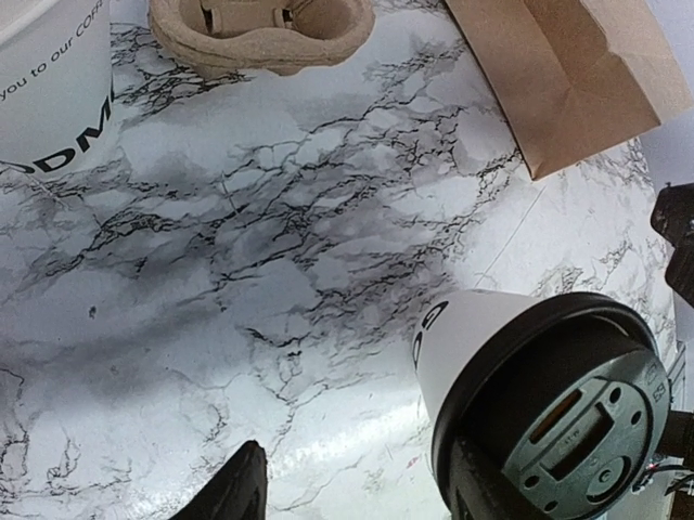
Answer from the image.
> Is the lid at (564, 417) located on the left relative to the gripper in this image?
no
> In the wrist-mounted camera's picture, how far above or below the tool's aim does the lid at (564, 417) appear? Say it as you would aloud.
nineteen millimetres up
